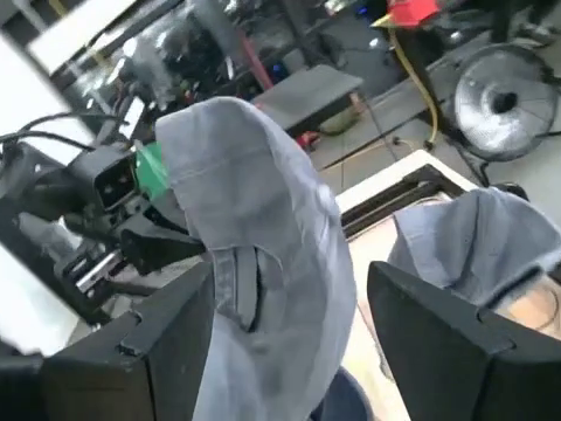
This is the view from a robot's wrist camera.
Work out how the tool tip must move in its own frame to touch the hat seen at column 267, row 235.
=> Left: 0.007 m / down: 0.045 m / forward: 0.129 m.
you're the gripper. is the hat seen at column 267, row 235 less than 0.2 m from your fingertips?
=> Yep.
